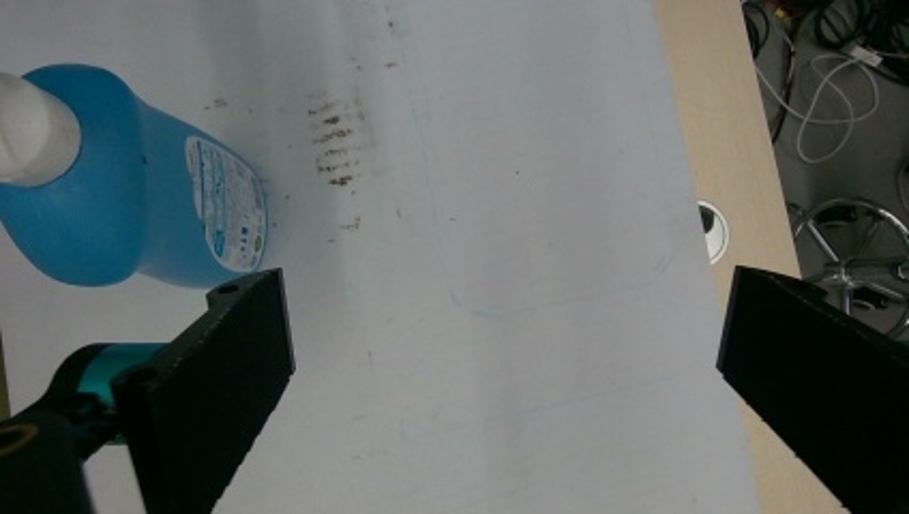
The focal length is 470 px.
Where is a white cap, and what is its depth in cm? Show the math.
Position in the image: (39, 123)
Edges: (40, 91), (40, 183)
Apparent size = 183 - 91 = 92 px
Actual size: about 2.9 cm
Depth = focal length * actual size / apparent size = 470 * 2.9 / 92 = 14.8 cm
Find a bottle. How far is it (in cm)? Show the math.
Position in the image: (131, 198)
Edges: (133, 95), (133, 270)
Apparent size = 270 - 95 = 175 px
Actual size: about 6.8 cm
Depth = focal length * actual size / apparent size = 470 * 6.8 / 175 = 18.3 cm
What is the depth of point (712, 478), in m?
0.343
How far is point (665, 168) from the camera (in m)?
0.360
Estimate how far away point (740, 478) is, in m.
0.345
